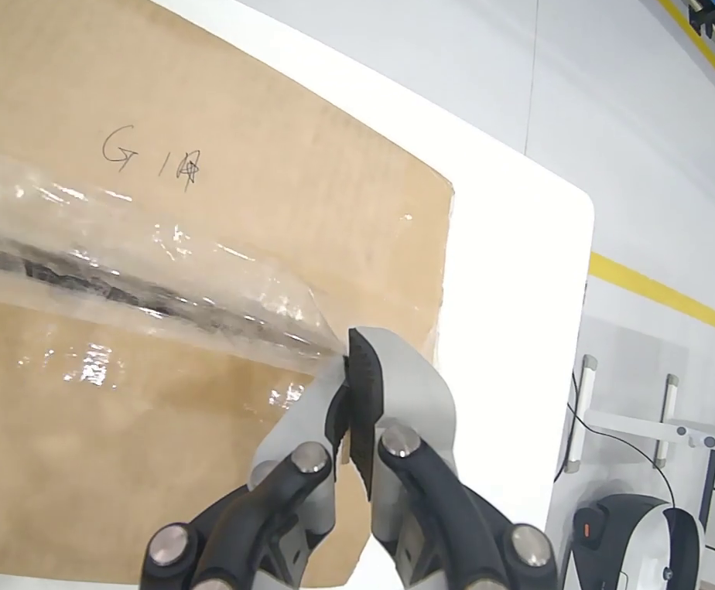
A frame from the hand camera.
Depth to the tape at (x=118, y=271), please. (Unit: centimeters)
13.2

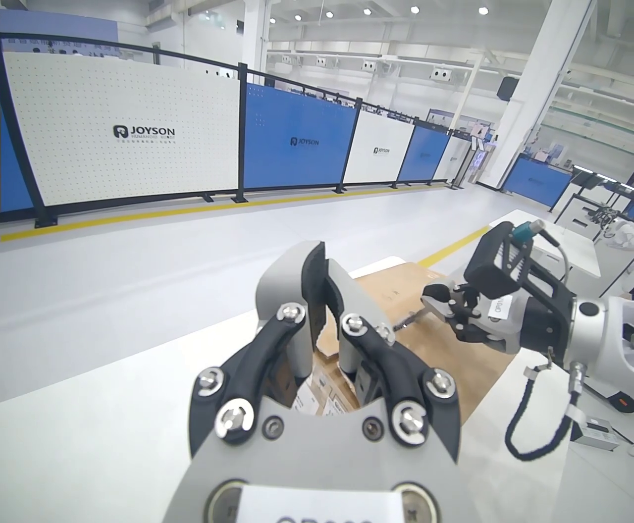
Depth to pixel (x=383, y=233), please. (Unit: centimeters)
251.6

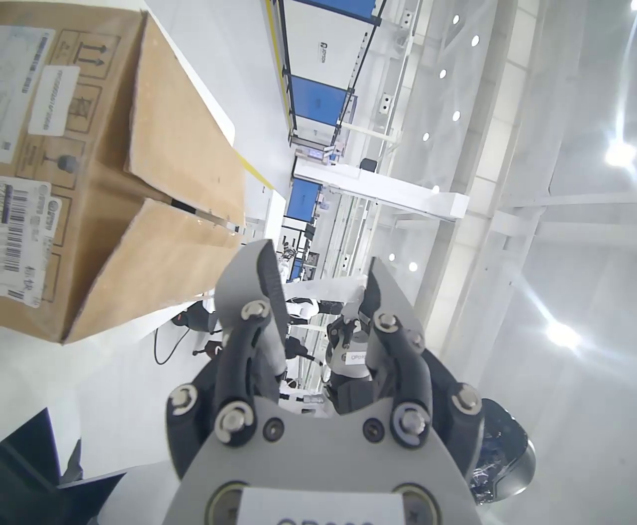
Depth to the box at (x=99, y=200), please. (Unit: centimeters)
15.5

